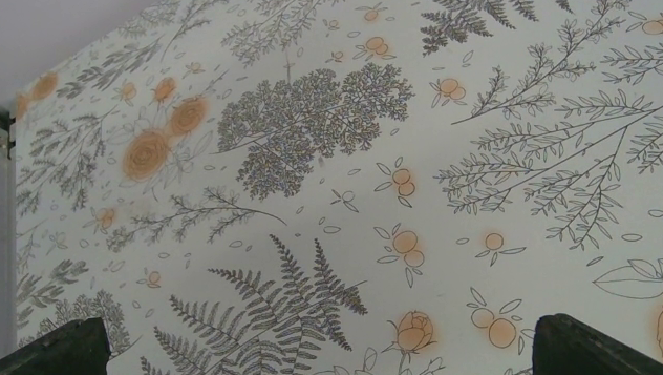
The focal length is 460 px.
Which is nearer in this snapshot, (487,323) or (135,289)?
(487,323)

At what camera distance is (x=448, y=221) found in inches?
9.21

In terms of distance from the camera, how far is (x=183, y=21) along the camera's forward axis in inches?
14.28

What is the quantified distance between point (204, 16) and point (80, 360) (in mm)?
326

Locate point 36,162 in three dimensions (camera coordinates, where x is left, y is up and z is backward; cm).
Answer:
(24.0, 2.0, -35.5)

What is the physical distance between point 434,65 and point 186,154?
0.172m

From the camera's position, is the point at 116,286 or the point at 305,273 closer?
the point at 305,273

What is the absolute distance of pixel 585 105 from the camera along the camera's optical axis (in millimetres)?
234

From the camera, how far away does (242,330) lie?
0.805ft

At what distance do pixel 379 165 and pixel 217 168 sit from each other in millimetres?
107

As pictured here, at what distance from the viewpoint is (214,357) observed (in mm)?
245

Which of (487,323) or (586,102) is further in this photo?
(586,102)

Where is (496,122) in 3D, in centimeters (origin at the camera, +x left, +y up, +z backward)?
(-8.8, 3.5, -24.6)

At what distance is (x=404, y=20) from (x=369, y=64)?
3.8 centimetres

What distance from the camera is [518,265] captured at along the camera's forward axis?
0.708 ft

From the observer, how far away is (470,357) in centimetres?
20.7

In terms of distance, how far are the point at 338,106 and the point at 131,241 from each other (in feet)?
0.526

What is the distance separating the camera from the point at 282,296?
24.6cm

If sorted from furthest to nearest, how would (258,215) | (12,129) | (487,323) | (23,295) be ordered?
(12,129) > (23,295) > (258,215) > (487,323)

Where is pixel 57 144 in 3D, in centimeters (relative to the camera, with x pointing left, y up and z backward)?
(22.3, 3.5, -35.5)

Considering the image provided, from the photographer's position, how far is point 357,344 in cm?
22.5

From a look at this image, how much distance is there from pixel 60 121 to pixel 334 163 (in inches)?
9.87

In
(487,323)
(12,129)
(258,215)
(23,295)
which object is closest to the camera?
(487,323)
